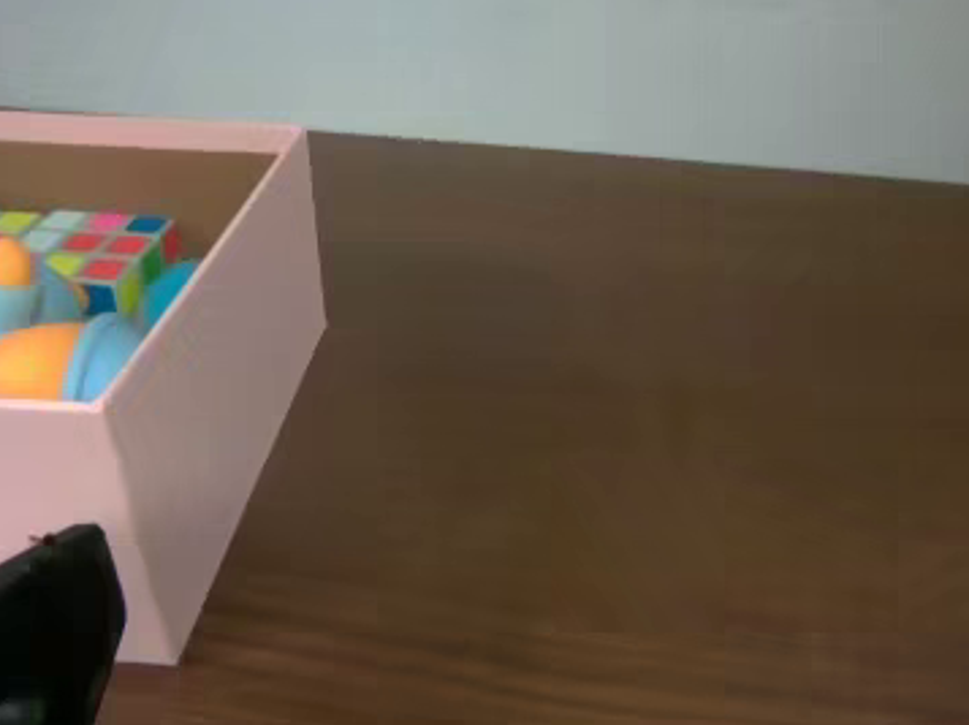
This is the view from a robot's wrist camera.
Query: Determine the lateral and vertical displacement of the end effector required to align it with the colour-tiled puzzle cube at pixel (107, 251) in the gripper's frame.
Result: 182 mm to the left, 80 mm down
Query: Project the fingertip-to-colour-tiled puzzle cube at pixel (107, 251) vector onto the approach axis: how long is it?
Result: 257 mm
